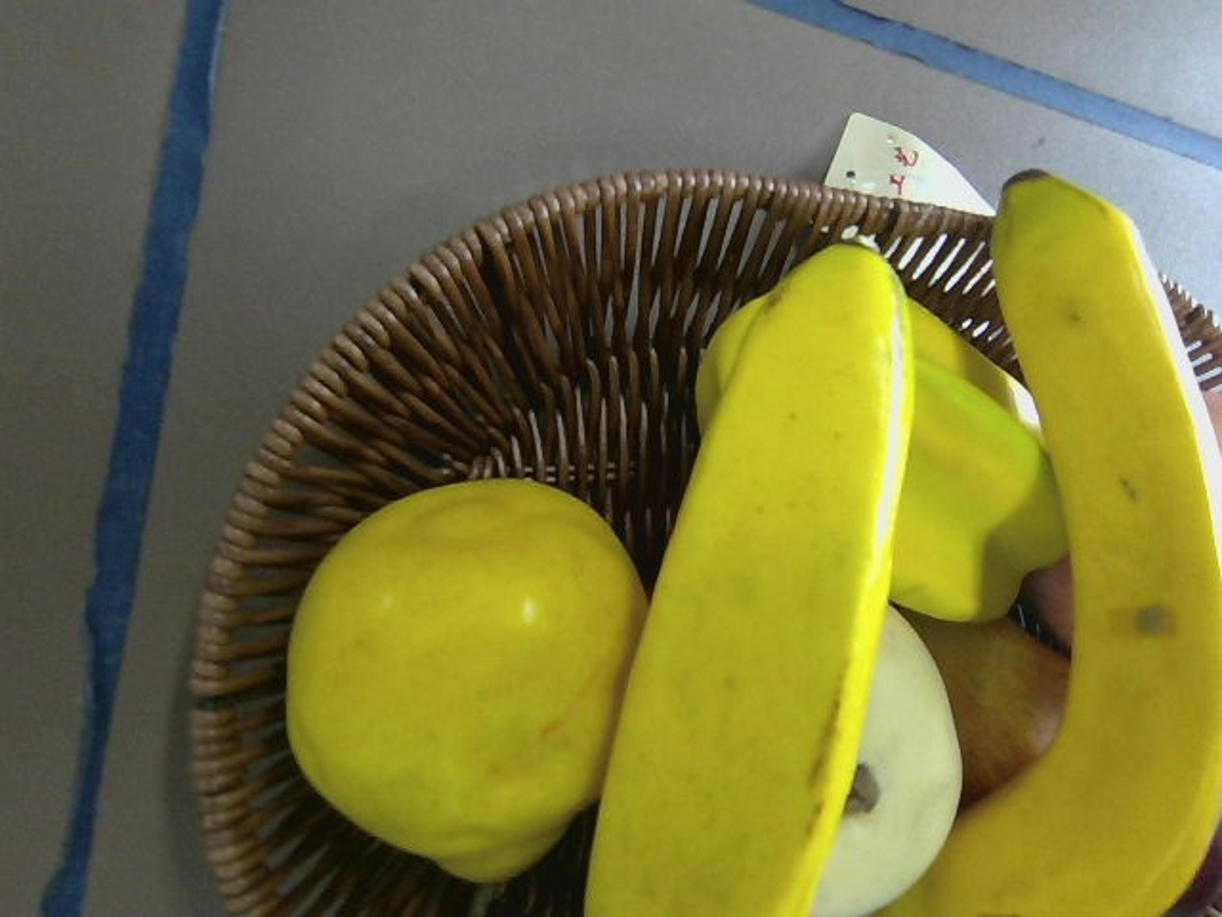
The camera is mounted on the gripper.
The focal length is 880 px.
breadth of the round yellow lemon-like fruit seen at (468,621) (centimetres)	6
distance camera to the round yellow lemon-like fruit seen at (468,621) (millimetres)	149
